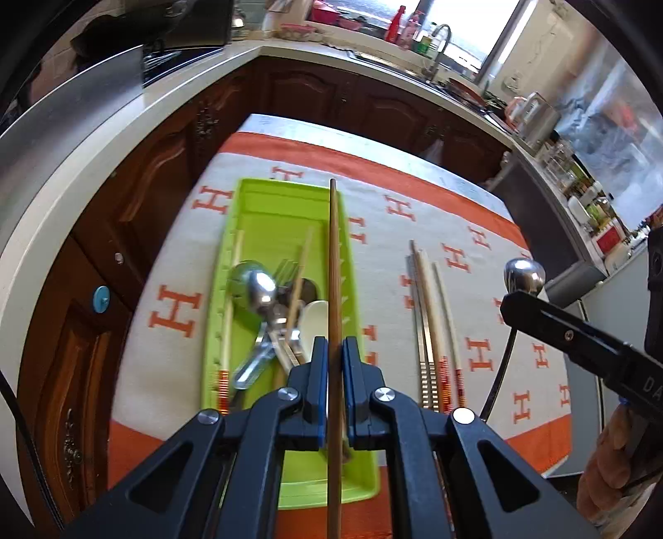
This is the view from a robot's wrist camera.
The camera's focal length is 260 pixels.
i need the depth for the metal spoon located at 254,286
[A] 102mm [B] 216mm
Answer: [B] 216mm
Compare the white spoon located at 316,317 with the green tray located at 265,203: which one is closer to the camera?
[A] the green tray [B] the white spoon
Answer: [B] the white spoon
Compute the depth of the brown wooden chopstick located at 334,257 in camera coordinates.
[A] 145mm [B] 87mm
Answer: [A] 145mm
Please report the distance between the lens and pixel 125,294.
[A] 475mm [B] 303mm
Answer: [B] 303mm
Estimate the camera's range to pixel 445,93.
[A] 818mm [B] 496mm [C] 2225mm [D] 1349mm
Answer: [A] 818mm
